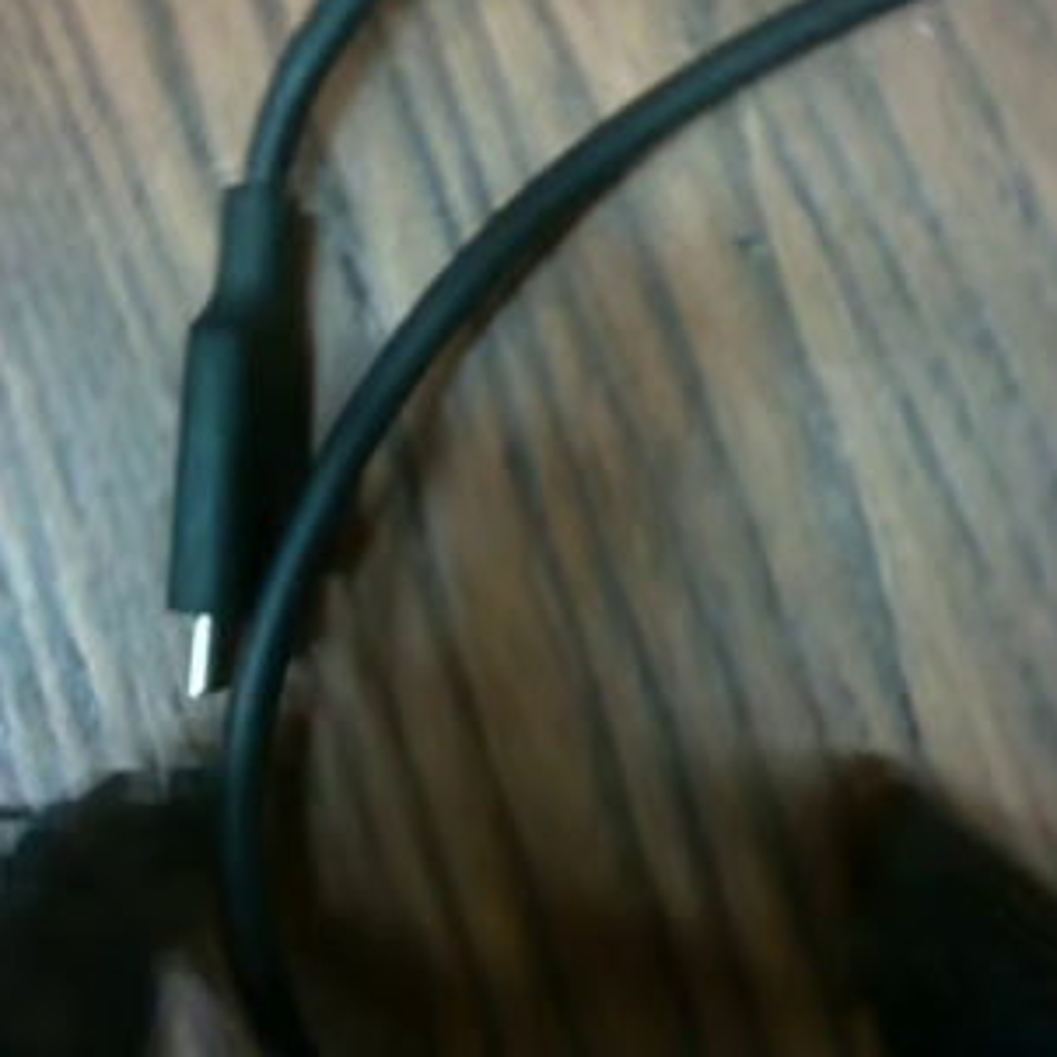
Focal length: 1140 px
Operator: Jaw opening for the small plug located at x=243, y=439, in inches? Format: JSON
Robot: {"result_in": 0.4}
